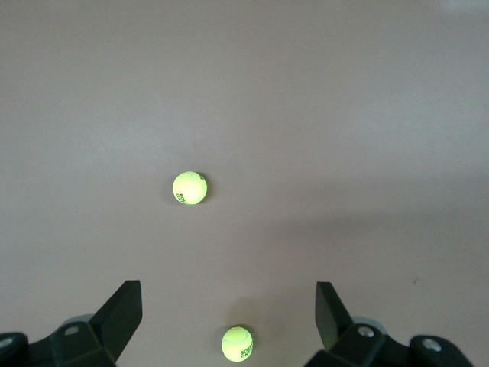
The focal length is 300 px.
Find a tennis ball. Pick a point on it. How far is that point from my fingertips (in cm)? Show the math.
Where the fingertips would meet: at (228, 298), depth ≈ 16.4 cm
Tennis ball: at (237, 339), depth ≈ 62.7 cm
Ahead = object depth − fingertip depth = 62.7 − 16.4 = 46.3 cm
Right of the fingertips ≈ -1.0 cm
Down from the fingertips ≈ 26.4 cm
Distance = √(ahead² + right² + down²) = √(46.3² + (-1.0)² + 26.4²) = 53.3 cm
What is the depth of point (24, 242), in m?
0.649
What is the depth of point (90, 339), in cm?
10.1
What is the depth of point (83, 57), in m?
0.612
